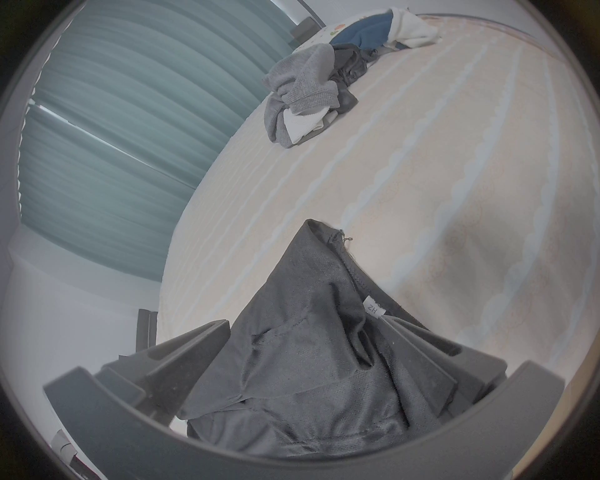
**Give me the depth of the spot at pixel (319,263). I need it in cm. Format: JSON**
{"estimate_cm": 15.6}

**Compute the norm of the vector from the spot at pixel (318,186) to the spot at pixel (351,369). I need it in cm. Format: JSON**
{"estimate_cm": 20.5}

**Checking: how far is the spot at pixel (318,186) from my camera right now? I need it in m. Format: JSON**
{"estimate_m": 0.213}

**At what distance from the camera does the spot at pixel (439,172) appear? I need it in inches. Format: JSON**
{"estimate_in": 4.6}

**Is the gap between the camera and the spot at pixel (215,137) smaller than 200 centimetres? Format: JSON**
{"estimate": true}

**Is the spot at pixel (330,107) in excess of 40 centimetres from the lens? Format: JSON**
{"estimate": false}

